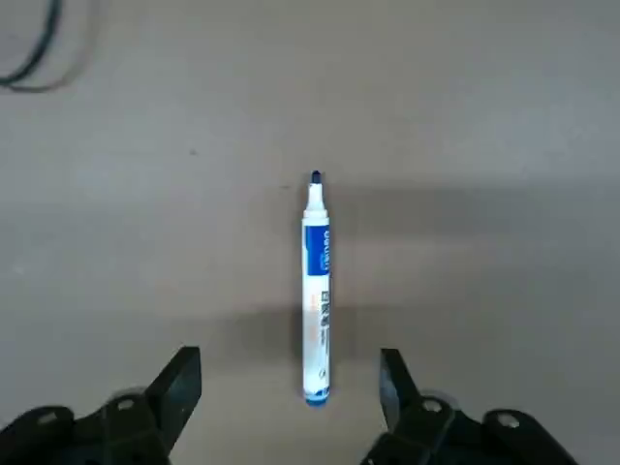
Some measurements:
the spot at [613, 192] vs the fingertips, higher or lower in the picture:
higher
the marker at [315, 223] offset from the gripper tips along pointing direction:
0.06 metres
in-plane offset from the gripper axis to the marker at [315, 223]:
right: 0.01 metres, up: 0.05 metres
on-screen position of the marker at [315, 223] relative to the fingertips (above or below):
above
